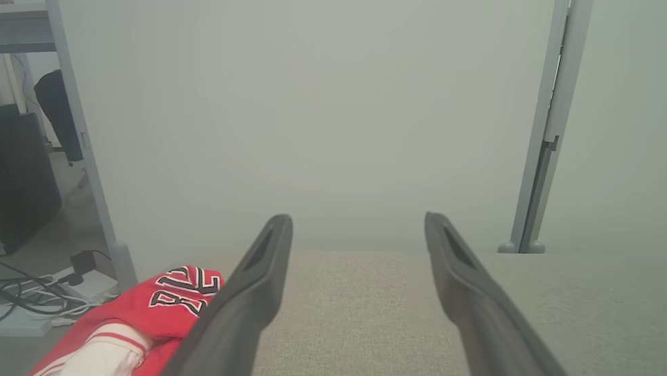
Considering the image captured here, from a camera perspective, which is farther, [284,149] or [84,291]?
[84,291]

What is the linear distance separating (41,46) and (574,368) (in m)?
1.127

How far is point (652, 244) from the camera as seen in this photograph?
73.9 centimetres

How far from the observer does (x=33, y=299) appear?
100.7cm

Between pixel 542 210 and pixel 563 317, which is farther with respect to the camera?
pixel 542 210

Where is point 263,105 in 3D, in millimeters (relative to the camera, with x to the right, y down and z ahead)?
(-144, -171, 713)

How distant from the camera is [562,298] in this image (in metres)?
0.373

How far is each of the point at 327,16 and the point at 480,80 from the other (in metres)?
0.328

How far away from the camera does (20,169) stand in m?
1.459

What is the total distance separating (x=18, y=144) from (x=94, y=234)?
0.489 metres

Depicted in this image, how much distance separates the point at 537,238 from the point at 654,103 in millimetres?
380

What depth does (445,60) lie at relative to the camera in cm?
65.8

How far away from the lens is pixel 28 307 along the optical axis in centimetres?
96.7

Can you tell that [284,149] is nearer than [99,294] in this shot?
Yes

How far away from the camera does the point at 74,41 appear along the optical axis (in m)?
0.695

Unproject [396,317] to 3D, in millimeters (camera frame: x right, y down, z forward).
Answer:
(69, 143, 359)

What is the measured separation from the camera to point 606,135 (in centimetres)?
67.2
